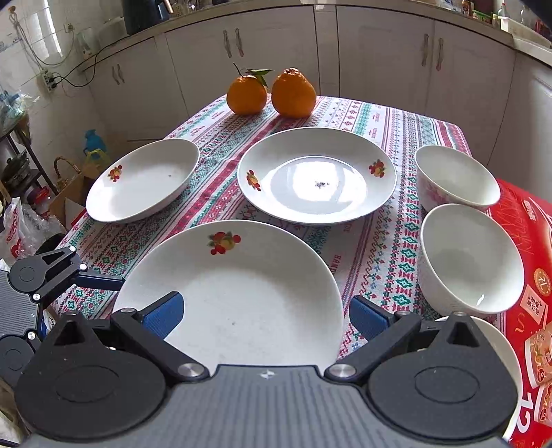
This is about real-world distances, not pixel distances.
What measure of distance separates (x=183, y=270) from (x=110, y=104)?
6.125 feet

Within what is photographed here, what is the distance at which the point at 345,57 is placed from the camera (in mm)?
823

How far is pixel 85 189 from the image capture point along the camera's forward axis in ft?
3.146

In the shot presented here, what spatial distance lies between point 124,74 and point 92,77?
36.4 centimetres

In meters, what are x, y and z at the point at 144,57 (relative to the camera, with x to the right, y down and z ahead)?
(-0.696, -1.015, 1.070)

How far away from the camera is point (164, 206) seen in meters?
0.296

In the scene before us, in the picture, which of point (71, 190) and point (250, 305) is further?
point (71, 190)

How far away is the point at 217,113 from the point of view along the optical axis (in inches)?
19.90

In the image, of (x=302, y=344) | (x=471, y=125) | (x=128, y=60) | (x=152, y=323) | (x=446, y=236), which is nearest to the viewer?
(x=152, y=323)

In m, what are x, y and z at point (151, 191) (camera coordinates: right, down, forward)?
(-0.168, -0.066, 0.344)

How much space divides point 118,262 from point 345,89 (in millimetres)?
1073

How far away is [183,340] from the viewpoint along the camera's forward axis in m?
0.199

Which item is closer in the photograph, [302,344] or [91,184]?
[302,344]

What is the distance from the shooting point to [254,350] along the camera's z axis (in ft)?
0.608

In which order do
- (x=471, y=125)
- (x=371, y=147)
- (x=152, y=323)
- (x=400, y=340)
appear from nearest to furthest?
(x=400, y=340), (x=152, y=323), (x=371, y=147), (x=471, y=125)

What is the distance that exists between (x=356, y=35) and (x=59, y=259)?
1118 millimetres

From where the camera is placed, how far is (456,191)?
0.258 m

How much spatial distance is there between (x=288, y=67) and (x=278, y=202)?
0.965 metres

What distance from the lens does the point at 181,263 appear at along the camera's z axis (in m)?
0.235

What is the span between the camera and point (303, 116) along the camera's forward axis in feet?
1.414

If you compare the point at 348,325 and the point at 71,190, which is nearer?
the point at 348,325

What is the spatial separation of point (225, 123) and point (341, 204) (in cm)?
31.2

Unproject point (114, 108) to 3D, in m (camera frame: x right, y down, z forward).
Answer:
(-1.098, -0.926, 1.439)
